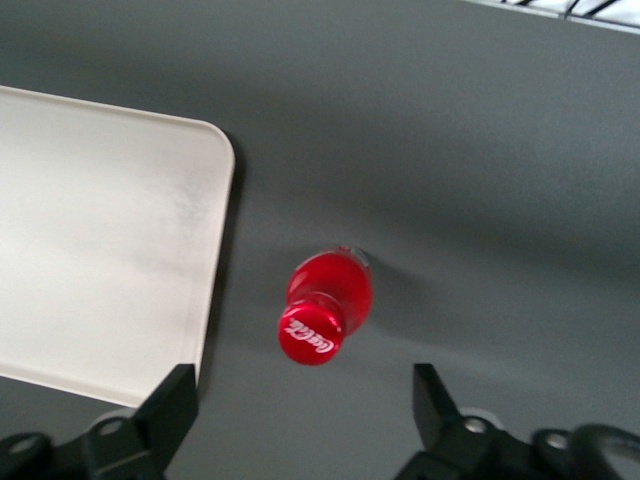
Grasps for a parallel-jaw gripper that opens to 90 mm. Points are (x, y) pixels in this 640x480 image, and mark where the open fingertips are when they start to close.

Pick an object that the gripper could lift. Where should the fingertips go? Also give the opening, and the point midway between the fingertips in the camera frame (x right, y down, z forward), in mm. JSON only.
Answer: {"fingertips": [[274, 283], [372, 320]], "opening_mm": 51, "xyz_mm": [-1, 30, 188]}

